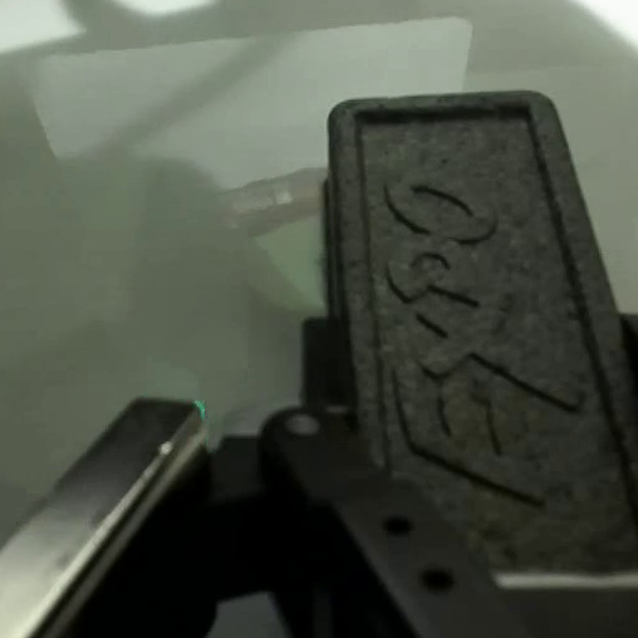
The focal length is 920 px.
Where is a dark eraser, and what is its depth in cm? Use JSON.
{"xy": [472, 243], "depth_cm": 16.9}
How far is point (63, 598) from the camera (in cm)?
8.9
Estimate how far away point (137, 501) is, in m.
0.104
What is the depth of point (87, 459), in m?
0.113
